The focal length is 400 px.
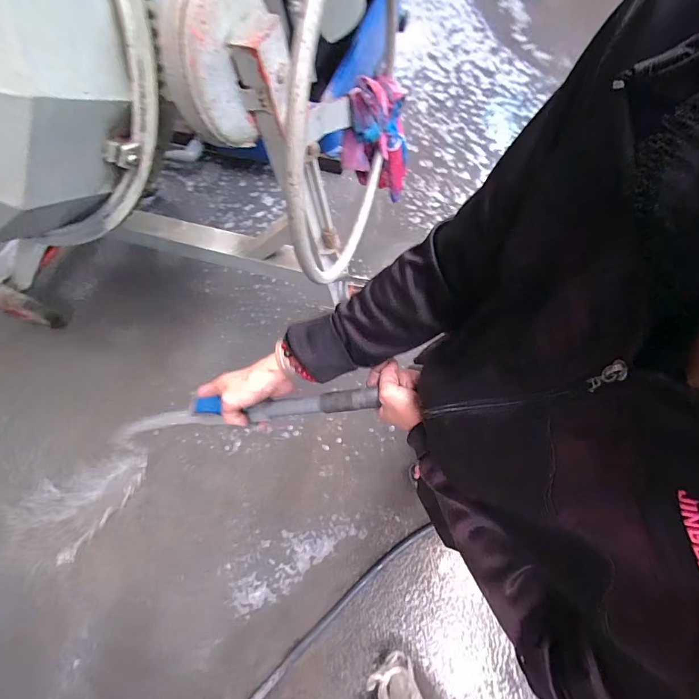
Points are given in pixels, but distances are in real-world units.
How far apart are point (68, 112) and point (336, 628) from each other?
1.357 m

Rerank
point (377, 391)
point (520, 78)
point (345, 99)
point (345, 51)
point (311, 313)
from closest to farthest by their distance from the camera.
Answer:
point (377, 391) → point (345, 99) → point (311, 313) → point (345, 51) → point (520, 78)

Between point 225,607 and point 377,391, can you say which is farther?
point 225,607

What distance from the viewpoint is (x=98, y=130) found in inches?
28.69

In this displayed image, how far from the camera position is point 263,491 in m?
1.368

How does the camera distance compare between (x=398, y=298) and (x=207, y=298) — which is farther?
(x=207, y=298)

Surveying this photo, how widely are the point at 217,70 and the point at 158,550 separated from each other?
1358mm

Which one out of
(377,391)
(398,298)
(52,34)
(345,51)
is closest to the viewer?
(398,298)

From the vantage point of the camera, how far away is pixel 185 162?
6.481 ft

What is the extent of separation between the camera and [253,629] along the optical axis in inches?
48.82

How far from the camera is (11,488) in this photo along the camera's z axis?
1.473 m

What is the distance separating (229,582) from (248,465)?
33.4cm

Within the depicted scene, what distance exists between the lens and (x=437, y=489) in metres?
0.391

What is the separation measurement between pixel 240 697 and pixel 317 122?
1477 mm

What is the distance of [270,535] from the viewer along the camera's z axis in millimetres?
1322

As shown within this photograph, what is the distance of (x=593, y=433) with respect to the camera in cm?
19.9

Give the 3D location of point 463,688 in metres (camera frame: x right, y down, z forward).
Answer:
(0.315, 0.907, 1.098)

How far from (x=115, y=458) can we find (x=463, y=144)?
6.676ft

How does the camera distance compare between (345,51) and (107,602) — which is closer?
(107,602)

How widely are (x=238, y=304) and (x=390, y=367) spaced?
1303 mm

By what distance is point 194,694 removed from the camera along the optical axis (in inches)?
47.46

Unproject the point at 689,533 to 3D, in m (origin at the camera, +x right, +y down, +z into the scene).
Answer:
(0.136, 0.073, 0.148)

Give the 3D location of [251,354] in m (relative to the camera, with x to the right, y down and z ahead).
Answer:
(-0.386, 0.013, 1.665)
